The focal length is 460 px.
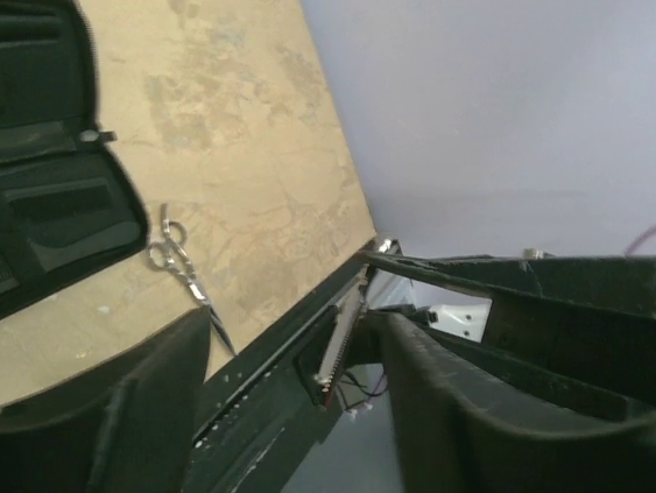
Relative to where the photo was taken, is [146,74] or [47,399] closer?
[47,399]

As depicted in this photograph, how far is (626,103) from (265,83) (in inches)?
19.78

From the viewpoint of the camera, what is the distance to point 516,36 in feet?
2.18

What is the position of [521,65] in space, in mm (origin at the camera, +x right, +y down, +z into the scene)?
(288, -269, 673)

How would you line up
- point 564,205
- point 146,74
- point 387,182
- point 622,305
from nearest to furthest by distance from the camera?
point 622,305, point 146,74, point 564,205, point 387,182

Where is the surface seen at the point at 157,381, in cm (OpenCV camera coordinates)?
(-3.5, 2.7, 9.1)

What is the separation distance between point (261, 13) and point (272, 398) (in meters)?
0.52

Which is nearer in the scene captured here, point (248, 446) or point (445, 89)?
point (248, 446)

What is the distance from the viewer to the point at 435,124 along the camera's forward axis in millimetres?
756

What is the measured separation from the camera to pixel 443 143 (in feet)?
2.50

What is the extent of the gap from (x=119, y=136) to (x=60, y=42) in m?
0.09

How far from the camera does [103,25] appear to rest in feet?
1.34

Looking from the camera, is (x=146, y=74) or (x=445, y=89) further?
(x=445, y=89)

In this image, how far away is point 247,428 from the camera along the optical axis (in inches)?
18.24

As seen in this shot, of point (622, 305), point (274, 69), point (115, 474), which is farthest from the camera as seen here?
point (274, 69)

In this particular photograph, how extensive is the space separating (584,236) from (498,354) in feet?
2.09

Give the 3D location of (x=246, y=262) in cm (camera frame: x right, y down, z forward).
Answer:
(-9.3, 1.8, 51.5)

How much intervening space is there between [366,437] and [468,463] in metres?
0.64

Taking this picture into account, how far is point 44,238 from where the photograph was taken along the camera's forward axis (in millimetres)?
323

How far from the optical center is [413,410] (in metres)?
0.09

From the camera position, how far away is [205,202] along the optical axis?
0.48 meters

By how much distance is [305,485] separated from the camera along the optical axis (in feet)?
1.70

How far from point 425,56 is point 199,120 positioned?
414 mm
